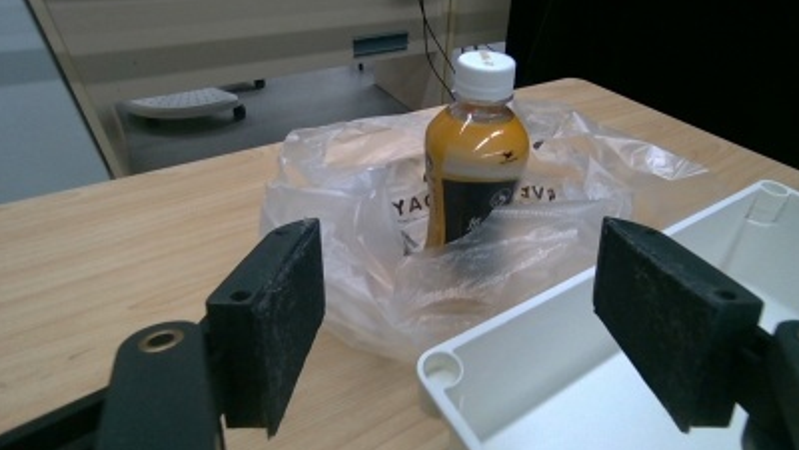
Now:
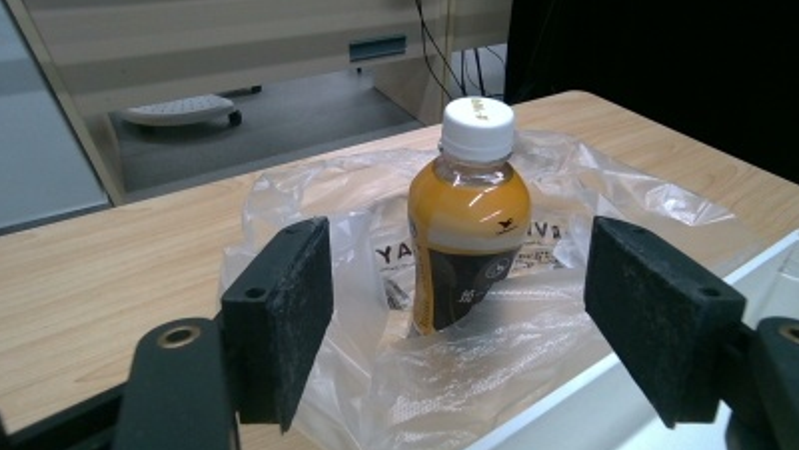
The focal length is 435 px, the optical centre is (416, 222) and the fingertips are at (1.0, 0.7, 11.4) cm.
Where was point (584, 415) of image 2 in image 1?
[573, 318]
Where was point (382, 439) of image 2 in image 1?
[407, 319]
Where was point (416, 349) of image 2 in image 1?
[433, 256]
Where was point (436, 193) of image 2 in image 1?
[449, 129]
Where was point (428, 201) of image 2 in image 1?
[442, 137]
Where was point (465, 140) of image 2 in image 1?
[475, 83]
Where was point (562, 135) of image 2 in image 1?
[557, 105]
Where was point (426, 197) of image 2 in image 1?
[440, 134]
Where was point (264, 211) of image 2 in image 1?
[296, 161]
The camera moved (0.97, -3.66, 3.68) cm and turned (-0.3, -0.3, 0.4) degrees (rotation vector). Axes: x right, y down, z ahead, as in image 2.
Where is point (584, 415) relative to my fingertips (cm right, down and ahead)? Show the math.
Match in image 1: (573, 318)
Lens distortion: small
Corrected for the turn = (573, 318) rotated by (0.3, 0.3, -0.4) degrees = (576, 315)
Shift in y = 315 - 415 = -100 px
Pixels from centre = 315 - 222 = 93 px
Depth = (focal length * move down - pixels from centre * move ahead) / shift = (435 * (-3.66) - 93 * 3.68) / (-100) = (-1592.1 - 342.24) / (-100) = -1934.34 / (-100) = 19.3 cm
Right of the camera = (x - centre x) * depth / focal length = (584 - 416) * 19.3 / 435 = 7.5 cm
Down from the camera = (y - centre y) * depth / focal length = (415 - 222) * 19.3 / 435 = 8.6 cm
Offset = (right, down, depth) - fingertips = (7.5, 8.6, 19.3) - (1.0, 0.7, 11.4) = (6.5, 7.9, 7.9) cm
Between the fingers? no
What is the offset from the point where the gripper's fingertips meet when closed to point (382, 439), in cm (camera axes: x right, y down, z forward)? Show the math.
Match in image 1: (407, 319)
Lens distortion: small
Corrected for the turn = (407, 319) rotated by (0.3, 0.3, -0.4) degrees = (410, 317)
Shift in y = 317 - 439 = -122 px
Pixels from centre = 317 - 222 = 95 px
Depth = (focal length * move down - pixels from centre * move ahead) / shift = (435 * (-3.66) - 95 * 3.68) / (-122) = (-1592.1 - 349.6) / (-122) = -1941.7 / (-122) = 15.9 cm
Right of the camera = (x - centre x) * depth / focal length = (382 - 416) * 15.9 / 435 = -1.2 cm
Down from the camera = (y - centre y) * depth / focal length = (439 - 222) * 15.9 / 435 = 7.9 cm
Offset = (right, down, depth) - fingertips = (-1.2, 7.9, 15.9) - (1.0, 0.7, 11.4) = (-2.2, 7.2, 4.5) cm
Between the fingers? no
